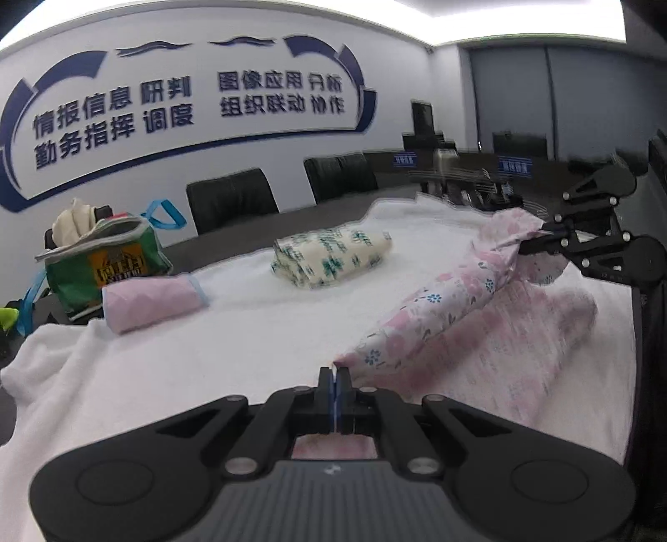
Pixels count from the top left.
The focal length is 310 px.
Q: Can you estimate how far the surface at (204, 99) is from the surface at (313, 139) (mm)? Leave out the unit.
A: 1161
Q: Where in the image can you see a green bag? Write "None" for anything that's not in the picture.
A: (111, 257)
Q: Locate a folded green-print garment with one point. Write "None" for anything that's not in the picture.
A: (333, 257)
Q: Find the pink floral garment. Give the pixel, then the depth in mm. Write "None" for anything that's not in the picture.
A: (442, 308), 197mm
